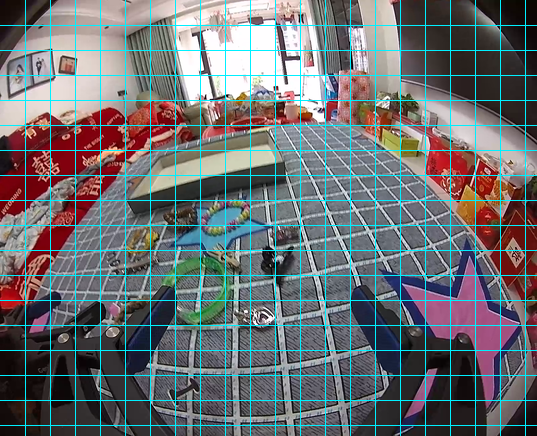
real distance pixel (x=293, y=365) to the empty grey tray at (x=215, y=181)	27.4 centimeters
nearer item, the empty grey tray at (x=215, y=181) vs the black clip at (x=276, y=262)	The black clip
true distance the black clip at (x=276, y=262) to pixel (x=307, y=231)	6.3 centimeters
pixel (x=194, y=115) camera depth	222.7 centimeters
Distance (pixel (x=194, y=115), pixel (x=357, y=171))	252.9 centimeters
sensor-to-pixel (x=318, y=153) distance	40.2 centimeters
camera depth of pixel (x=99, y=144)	136.7 centimeters
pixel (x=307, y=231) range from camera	23.9 centimeters
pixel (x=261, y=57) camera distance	338.1 centimeters
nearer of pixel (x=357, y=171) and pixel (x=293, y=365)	Pixel (x=293, y=365)
